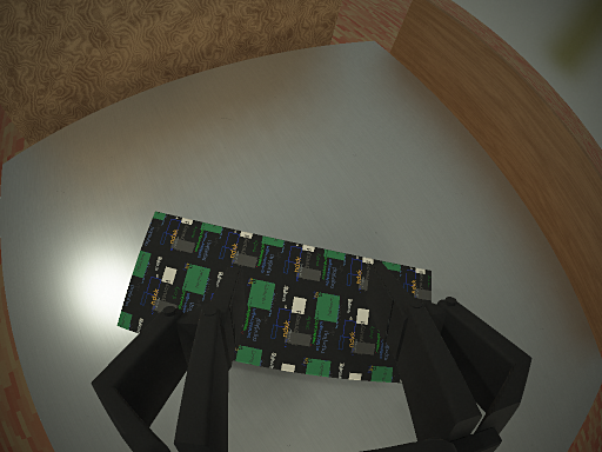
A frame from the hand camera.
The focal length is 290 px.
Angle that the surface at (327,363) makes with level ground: 0°
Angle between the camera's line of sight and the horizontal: 63°
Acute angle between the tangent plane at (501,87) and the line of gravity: 0°
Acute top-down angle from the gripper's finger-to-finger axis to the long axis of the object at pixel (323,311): 11°
